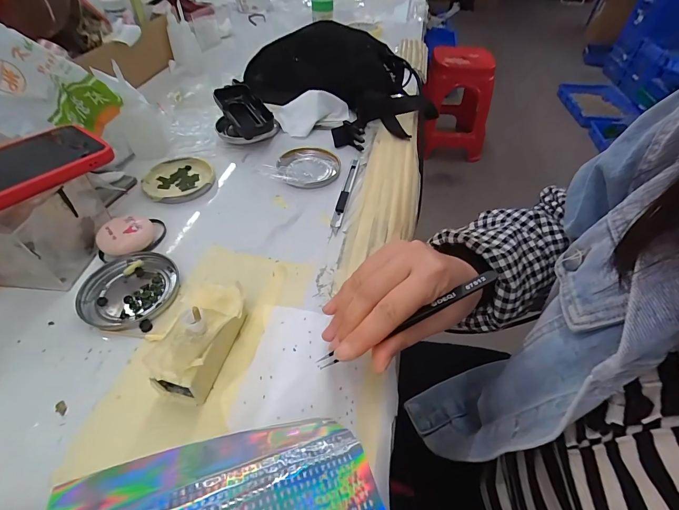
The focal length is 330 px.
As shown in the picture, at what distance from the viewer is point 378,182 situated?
0.405m

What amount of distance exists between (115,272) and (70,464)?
158mm

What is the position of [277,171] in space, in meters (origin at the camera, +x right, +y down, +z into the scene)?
(-0.074, -0.100, 0.398)

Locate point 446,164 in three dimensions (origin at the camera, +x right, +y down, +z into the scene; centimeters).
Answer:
(56.8, -48.4, 177.3)

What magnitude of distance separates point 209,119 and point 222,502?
20.73 inches

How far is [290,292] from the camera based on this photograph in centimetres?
30.1

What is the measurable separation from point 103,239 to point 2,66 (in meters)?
0.198

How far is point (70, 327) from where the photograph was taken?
0.887 feet

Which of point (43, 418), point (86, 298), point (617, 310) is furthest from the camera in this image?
point (86, 298)

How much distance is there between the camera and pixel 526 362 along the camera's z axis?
9.96 inches

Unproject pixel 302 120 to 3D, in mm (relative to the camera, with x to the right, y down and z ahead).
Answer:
(-56, -208, 514)

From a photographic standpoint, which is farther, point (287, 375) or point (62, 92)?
point (62, 92)

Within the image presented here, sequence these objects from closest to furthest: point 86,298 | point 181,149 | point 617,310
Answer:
point 617,310 < point 86,298 < point 181,149

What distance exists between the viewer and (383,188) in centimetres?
39.8

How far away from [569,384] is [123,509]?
9.58 inches

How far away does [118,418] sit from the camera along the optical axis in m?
0.226

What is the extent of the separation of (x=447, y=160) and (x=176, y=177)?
1615 millimetres

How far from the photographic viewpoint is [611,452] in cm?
17.3

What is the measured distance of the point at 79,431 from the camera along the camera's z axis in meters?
0.221

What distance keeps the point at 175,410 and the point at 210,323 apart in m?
0.062

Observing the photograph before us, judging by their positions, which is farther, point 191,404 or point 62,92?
point 62,92

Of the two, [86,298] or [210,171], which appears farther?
[210,171]

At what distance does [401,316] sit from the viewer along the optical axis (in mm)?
212
